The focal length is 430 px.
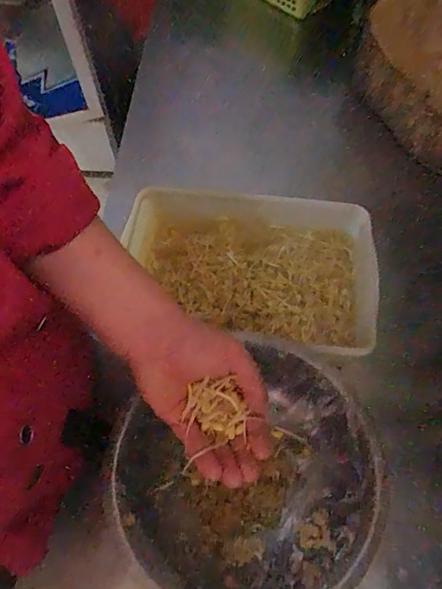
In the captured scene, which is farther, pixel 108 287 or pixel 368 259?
pixel 368 259

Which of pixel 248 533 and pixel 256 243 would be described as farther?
pixel 256 243

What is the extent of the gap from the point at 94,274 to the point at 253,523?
1.097 feet

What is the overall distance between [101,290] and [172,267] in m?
0.26

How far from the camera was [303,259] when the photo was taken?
2.030 ft

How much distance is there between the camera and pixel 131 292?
0.37 meters

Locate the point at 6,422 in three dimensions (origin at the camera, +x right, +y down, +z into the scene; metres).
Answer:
(-0.176, 0.104, 0.353)

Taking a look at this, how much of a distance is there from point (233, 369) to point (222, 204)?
329 millimetres

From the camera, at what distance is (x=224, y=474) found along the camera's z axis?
373mm

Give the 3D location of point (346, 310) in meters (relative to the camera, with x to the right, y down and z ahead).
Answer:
(0.168, 0.021, 0.580)

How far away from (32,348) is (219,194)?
0.37 metres

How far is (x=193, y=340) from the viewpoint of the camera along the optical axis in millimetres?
369

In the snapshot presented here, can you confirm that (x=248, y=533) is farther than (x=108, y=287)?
Yes

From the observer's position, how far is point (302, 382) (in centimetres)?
48.7

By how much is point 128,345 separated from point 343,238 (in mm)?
366

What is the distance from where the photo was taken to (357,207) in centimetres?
57.9

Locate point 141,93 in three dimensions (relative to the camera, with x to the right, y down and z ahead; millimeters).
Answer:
(-89, -226, 484)

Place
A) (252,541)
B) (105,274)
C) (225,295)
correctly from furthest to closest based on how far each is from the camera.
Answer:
1. (225,295)
2. (252,541)
3. (105,274)

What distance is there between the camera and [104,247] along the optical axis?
36.8 cm

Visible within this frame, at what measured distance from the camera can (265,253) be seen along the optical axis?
24.50 inches

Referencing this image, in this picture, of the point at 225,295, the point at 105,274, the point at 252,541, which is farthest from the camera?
the point at 225,295

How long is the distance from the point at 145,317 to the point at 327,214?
0.34 m

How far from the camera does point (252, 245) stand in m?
0.65
